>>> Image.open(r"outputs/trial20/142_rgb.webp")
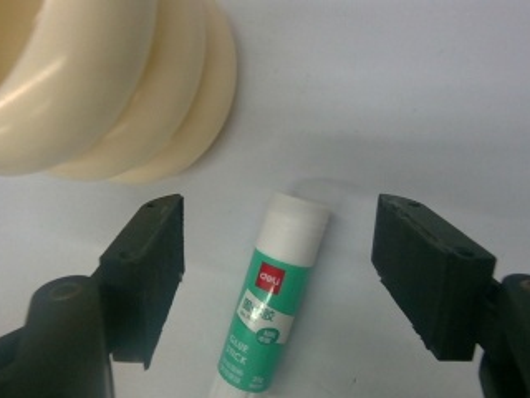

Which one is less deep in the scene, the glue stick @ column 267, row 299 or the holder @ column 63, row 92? the holder
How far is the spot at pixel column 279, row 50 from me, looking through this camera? 0.169 m
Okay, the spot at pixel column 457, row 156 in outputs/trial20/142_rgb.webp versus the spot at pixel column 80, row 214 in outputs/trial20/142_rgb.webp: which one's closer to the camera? the spot at pixel column 457, row 156 in outputs/trial20/142_rgb.webp
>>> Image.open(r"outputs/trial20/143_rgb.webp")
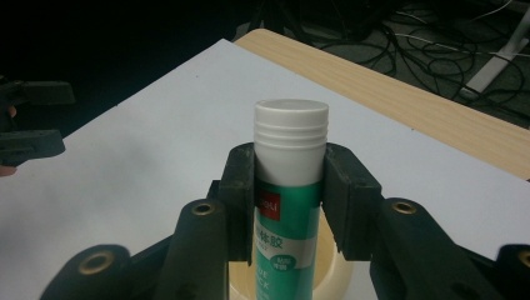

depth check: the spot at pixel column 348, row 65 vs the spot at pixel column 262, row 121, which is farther the spot at pixel column 348, row 65
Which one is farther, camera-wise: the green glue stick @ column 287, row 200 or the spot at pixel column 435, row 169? the spot at pixel column 435, row 169
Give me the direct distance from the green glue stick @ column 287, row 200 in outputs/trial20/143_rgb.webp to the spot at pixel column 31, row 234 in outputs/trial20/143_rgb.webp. 0.397 m
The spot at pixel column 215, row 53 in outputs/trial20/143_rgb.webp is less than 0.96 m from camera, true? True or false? true
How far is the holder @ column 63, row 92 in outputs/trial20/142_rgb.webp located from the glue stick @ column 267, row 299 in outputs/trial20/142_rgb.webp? 0.101 m
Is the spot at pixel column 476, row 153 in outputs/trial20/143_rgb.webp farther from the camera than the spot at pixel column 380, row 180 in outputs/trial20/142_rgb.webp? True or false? true
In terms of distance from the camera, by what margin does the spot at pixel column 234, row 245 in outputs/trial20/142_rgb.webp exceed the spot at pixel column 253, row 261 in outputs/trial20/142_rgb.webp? 0.028 m
